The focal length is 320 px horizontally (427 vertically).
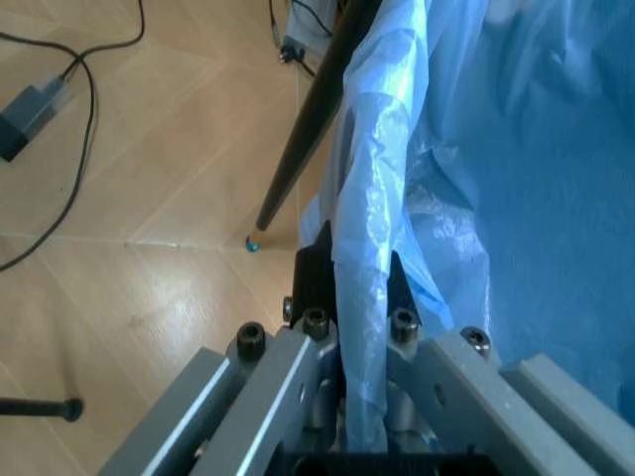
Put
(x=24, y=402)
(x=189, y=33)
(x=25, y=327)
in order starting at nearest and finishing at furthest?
1. (x=24, y=402)
2. (x=25, y=327)
3. (x=189, y=33)

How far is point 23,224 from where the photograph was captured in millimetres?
673

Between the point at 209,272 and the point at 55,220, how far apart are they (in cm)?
33.5

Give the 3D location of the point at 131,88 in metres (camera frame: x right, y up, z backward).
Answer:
(-0.465, 0.280, -0.798)

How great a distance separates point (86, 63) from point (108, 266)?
384 millimetres

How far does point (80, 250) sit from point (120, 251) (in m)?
0.077

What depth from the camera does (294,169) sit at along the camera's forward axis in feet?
1.788

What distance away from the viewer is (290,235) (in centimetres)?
86.0

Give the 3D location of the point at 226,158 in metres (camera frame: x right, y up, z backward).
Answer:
(-0.238, 0.157, -0.844)

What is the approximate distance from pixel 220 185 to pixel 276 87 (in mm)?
281

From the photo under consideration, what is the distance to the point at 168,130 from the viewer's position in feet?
2.651

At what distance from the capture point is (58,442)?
62.0 centimetres

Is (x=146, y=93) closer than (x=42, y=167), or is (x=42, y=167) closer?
(x=42, y=167)

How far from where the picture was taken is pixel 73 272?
0.685 metres

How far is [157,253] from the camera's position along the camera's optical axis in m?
0.744

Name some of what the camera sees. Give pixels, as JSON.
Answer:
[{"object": "blue bag liner", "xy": [372, 207]}]

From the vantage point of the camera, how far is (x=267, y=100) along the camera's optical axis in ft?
2.993

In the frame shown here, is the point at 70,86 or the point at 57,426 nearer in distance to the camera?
the point at 57,426
